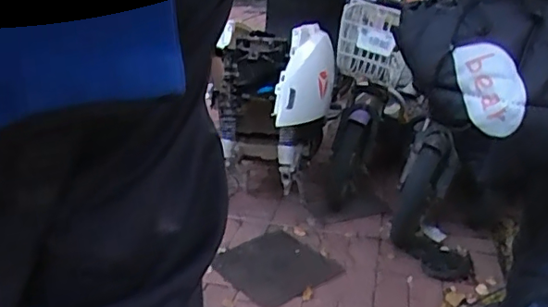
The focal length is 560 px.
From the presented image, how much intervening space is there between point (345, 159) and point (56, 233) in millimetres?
1796

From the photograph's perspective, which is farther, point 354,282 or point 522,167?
point 354,282

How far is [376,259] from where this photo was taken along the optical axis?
1.781m

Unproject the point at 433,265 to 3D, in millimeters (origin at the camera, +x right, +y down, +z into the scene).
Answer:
(491, 346, 1734)

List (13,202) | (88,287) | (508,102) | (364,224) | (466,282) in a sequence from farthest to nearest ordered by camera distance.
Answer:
(364,224) > (466,282) > (508,102) > (88,287) > (13,202)

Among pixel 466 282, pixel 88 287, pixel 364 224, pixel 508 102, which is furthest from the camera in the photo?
pixel 364 224

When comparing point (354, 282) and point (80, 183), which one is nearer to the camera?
point (80, 183)

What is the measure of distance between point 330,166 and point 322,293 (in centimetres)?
54.9

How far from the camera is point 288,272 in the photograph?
175.5 centimetres

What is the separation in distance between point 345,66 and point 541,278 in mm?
1165

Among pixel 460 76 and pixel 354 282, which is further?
pixel 354 282

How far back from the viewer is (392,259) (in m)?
1.759

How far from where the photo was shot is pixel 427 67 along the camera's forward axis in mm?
661

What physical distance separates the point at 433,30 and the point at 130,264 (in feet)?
1.636

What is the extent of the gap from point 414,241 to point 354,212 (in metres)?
0.244

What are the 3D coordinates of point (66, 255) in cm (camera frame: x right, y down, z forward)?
(-9.8, 4.8, 26.6)

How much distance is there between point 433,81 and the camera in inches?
25.87

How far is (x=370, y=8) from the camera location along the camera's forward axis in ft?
5.586

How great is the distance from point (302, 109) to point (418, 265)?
612mm

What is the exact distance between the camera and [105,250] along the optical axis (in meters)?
0.272

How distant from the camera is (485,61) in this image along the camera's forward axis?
61.3 centimetres

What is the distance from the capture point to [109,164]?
0.255m

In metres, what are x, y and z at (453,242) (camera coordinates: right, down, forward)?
(0.603, 0.301, 1.897)
